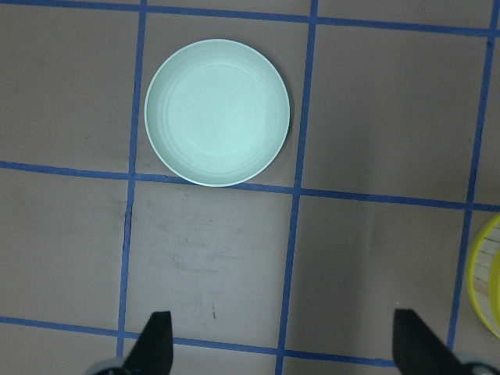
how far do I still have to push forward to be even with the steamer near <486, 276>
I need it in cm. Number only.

29.8

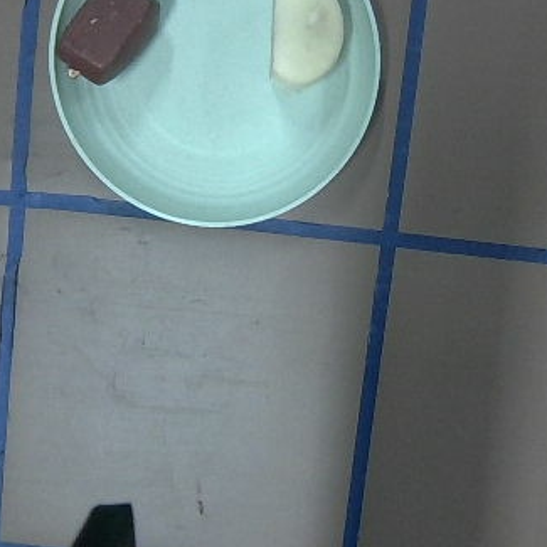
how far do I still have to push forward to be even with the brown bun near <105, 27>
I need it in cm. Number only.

30.7

